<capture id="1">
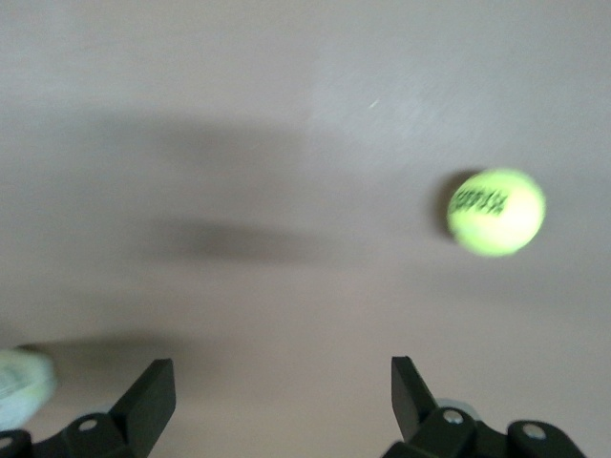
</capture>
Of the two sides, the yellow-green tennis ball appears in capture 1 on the right.
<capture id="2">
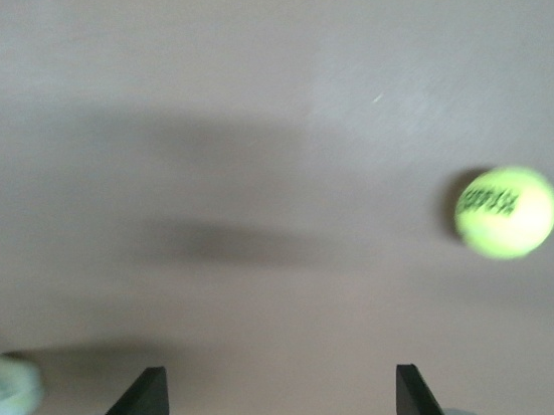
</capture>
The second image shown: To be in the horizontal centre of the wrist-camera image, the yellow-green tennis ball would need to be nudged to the left.
